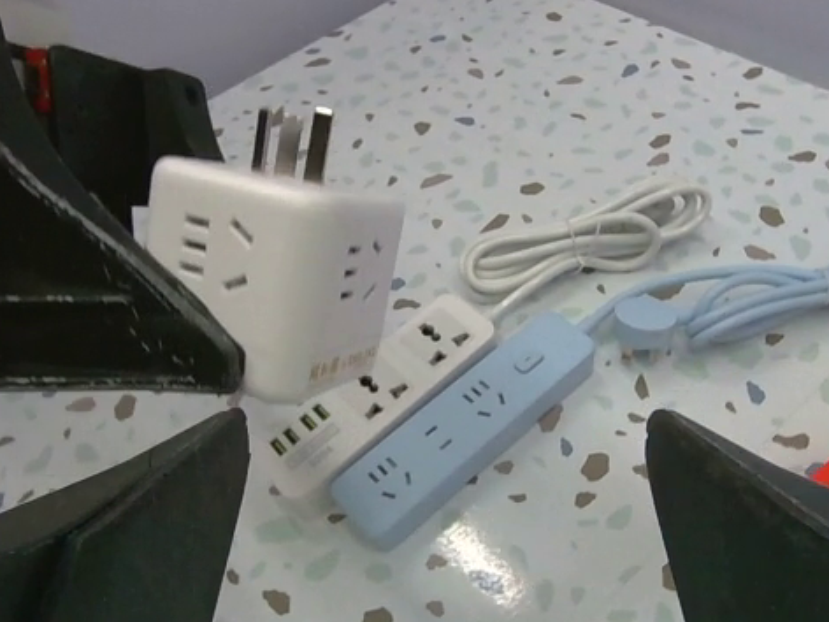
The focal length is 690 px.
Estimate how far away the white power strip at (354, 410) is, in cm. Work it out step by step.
True size ≈ 15.7 cm
Edge pixels: (276, 488), (463, 303)
Apparent size = √((463 - 276)² + (488 - 303)²) = 263 px
Depth = focal length · true size / apparent size = 690 · 15.7 / 263 = 41.2 cm
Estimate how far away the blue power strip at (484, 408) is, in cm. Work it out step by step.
True size ≈ 17.4 cm
Edge pixels: (351, 525), (576, 328)
Apparent size = √((576 - 351)² + (525 - 328)²) = 299 px
Depth = focal length · true size / apparent size = 690 · 17.4 / 299 = 40.2 cm
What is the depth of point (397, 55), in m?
0.686
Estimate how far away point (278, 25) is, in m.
0.744
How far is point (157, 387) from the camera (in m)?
0.183
